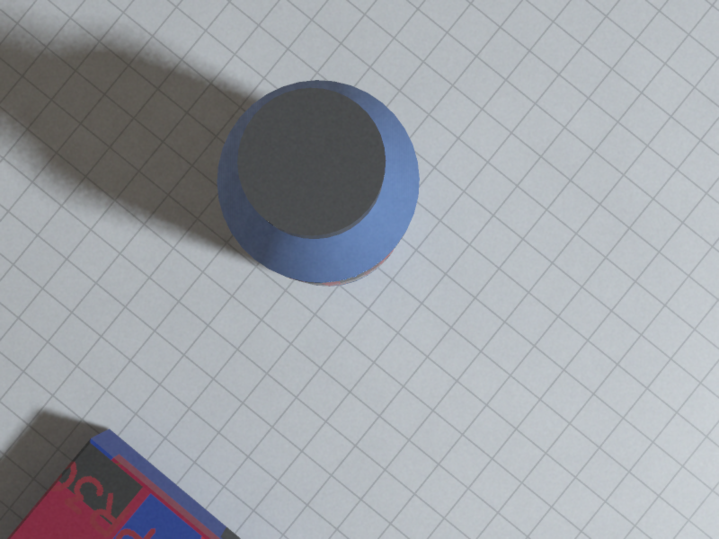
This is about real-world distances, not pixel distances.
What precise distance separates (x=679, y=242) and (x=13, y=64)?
21.2 centimetres

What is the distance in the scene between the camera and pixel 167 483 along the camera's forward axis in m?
0.341

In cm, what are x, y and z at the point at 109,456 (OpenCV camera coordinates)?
(-7.1, 5.3, 32.3)

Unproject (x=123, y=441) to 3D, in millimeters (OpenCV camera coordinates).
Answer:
(-72, 52, 347)

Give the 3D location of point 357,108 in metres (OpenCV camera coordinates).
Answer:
(0.000, -0.033, 0.230)

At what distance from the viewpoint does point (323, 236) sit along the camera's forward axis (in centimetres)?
23.7

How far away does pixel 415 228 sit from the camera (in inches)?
13.81

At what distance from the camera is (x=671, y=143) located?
351 millimetres

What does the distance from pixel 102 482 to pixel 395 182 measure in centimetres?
13.3

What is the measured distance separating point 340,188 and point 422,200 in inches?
4.86

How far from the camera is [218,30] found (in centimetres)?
35.2

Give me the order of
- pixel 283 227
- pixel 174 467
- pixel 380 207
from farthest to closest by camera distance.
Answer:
pixel 174 467
pixel 380 207
pixel 283 227

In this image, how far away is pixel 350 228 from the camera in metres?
0.241

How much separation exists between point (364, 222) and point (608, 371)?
0.133 meters

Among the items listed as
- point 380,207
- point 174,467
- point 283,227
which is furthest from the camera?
point 174,467

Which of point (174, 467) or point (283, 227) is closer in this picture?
point (283, 227)

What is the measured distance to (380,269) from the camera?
350 millimetres

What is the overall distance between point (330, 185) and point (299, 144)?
0.41 inches

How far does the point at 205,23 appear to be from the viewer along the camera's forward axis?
0.352 metres

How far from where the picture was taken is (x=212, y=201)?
351mm

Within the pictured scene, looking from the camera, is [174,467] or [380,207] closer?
[380,207]

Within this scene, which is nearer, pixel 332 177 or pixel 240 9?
pixel 332 177

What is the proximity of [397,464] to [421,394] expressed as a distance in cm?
2.3
